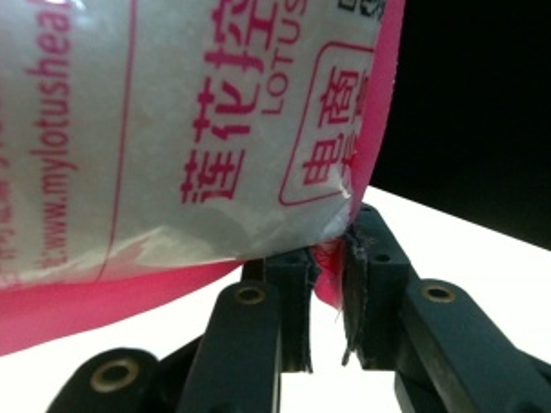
Question: Which is closer: point <470, 162>, point <375, 335>? Return JSON.
Answer: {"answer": "point <375, 335>"}

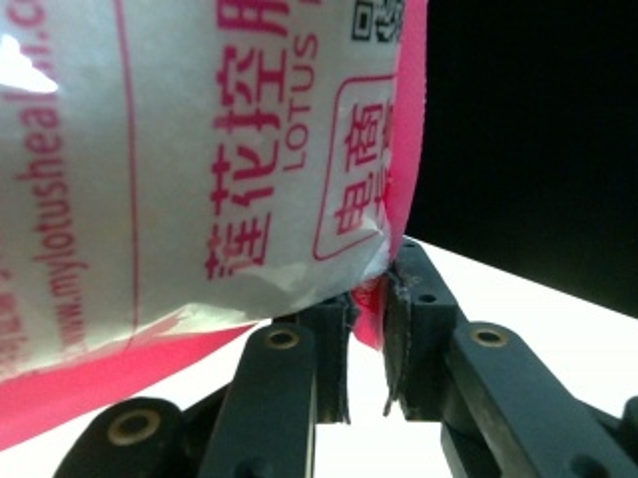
Question: Which is closer: point <593, 459>, point <278, 329>? Return JSON.
Answer: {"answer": "point <593, 459>"}

